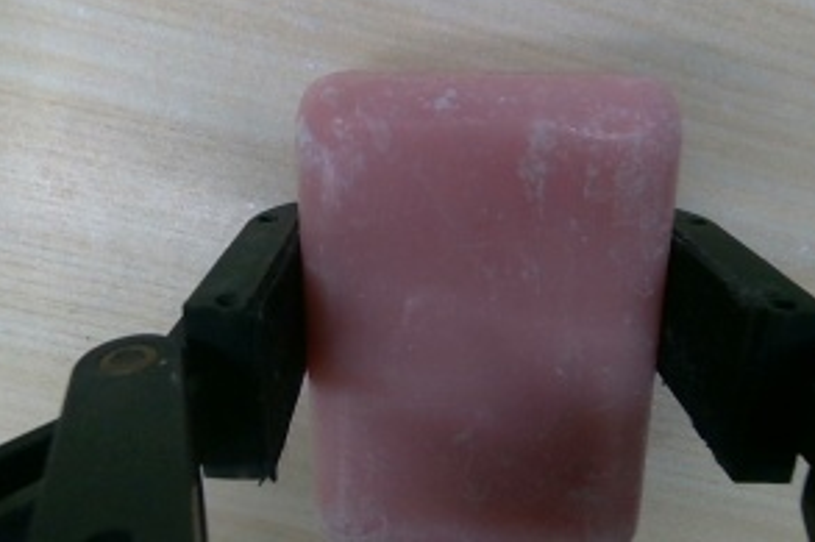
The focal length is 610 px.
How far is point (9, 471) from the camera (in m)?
0.063
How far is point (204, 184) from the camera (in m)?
0.111
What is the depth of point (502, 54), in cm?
10.3
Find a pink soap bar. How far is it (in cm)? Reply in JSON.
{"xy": [490, 182], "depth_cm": 7.5}
